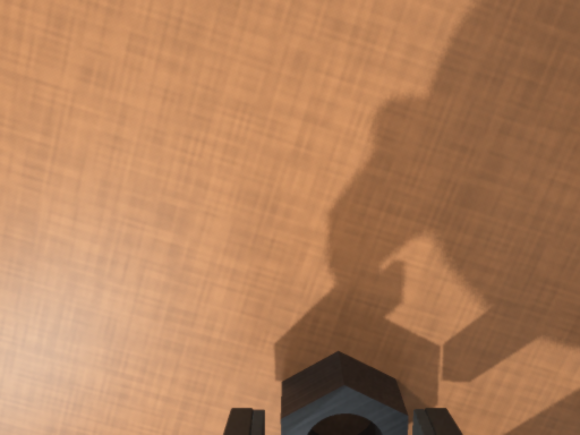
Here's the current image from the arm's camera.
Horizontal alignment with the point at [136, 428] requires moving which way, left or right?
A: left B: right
A

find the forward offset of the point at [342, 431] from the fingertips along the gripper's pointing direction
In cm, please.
1.3 centimetres

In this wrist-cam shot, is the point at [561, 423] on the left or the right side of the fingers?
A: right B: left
A

